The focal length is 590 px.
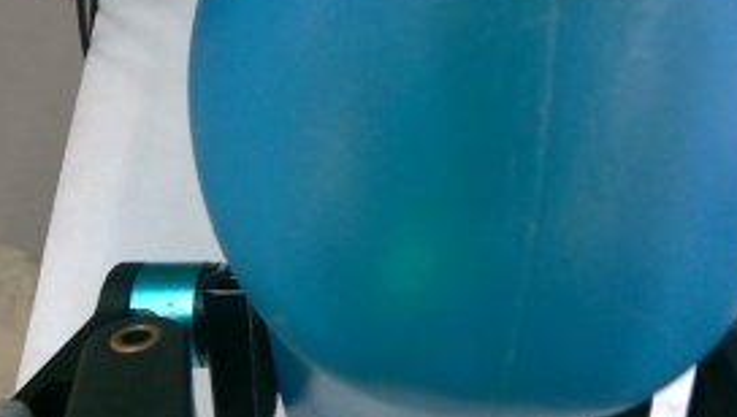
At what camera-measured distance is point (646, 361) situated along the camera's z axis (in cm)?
4.9

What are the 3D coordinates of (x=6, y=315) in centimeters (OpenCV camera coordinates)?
(-22.5, 6.7, 35.9)

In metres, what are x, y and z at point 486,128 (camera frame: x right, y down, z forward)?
(0.008, -0.006, 0.042)

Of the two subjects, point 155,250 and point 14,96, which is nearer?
point 155,250

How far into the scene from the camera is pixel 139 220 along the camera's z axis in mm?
269

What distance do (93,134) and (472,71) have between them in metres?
0.290

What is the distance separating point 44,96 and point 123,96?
88.2 centimetres

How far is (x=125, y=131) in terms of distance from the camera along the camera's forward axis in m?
0.293

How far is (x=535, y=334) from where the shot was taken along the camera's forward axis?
4.7 cm

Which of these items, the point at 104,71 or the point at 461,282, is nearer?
the point at 461,282

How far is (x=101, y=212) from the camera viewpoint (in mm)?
270

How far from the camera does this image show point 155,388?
0.194 feet

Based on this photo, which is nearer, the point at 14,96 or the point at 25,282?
the point at 25,282

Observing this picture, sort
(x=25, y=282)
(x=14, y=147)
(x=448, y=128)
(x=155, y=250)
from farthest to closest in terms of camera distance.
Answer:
(x=14, y=147), (x=25, y=282), (x=155, y=250), (x=448, y=128)

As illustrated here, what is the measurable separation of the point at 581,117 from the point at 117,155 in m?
0.281

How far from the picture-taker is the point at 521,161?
0.043 m

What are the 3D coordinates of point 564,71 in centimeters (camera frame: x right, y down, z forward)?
(1.4, -1.0, 4.1)

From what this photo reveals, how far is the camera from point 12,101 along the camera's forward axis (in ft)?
3.383

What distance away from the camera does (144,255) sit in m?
0.261

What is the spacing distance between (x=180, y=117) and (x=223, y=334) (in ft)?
0.789

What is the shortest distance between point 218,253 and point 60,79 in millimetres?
980

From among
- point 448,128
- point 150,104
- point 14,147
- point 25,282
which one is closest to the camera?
point 448,128
